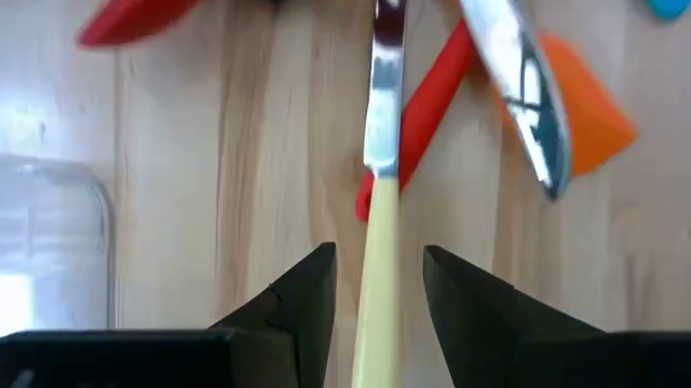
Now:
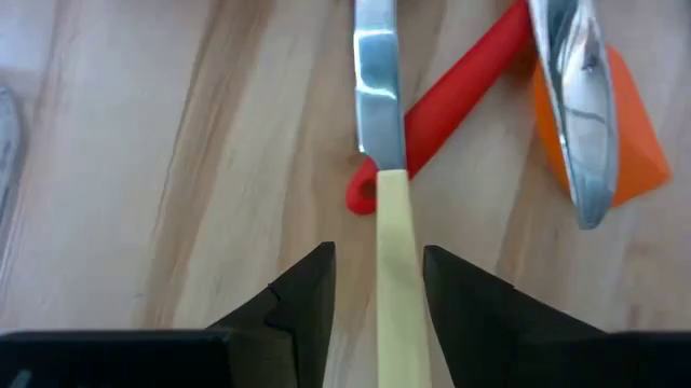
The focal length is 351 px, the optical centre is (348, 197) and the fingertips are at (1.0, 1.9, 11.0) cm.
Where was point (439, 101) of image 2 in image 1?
[419, 109]
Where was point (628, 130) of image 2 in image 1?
[584, 104]
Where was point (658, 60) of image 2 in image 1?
[604, 33]
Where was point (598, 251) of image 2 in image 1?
[585, 213]
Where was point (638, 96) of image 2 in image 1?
[587, 71]
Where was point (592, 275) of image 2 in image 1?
[583, 236]
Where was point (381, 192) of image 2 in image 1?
[373, 199]
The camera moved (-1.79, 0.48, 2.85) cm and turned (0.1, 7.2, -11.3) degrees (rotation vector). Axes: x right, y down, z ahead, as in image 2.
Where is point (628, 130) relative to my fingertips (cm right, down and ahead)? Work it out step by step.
Same point in image 1: (584, 104)
Lens distortion: small
Without the rotation = (584, 104) rotated by (-0.1, -7.2, 11.3) degrees = (537, 152)
Shift in x = 537 - 628 = -91 px
Pixels from centre = 537 - 348 = 189 px
Depth = (focal length * move right - pixels from centre * move ahead) / shift = (351 * (-1.79) - 189 * 2.85) / (-91) = (-628.29 - 538.65) / (-91) = -1166.94 / (-91) = 12.8 cm
Right of the camera ~ 10.4 cm
Down from the camera ~ -2.5 cm
Offset = (right, down, depth) - fingertips = (10.4, -2.5, 12.8) - (1.0, 1.9, 11.0) = (9.4, -4.4, 1.8) cm
Between the fingers? no
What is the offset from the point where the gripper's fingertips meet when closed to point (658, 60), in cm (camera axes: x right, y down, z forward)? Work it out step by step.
Same point in image 1: (604, 33)
Lens distortion: small
Without the rotation = (604, 33) rotated by (-0.1, -7.2, 11.3) degrees = (566, 92)
Shift in x = 566 - 658 = -92 px
Pixels from centre = 566 - 348 = 218 px
Depth = (focal length * move right - pixels from centre * move ahead) / shift = (351 * (-1.79) - 218 * 2.85) / (-92) = (-628.29 - 621.3) / (-92) = -1249.59 / (-92) = 13.6 cm
Right of the camera ~ 12.2 cm
Down from the camera ~ -5.4 cm
Offset = (right, down, depth) - fingertips = (12.2, -5.4, 13.6) - (1.0, 1.9, 11.0) = (11.2, -7.3, 2.6) cm
Between the fingers? no
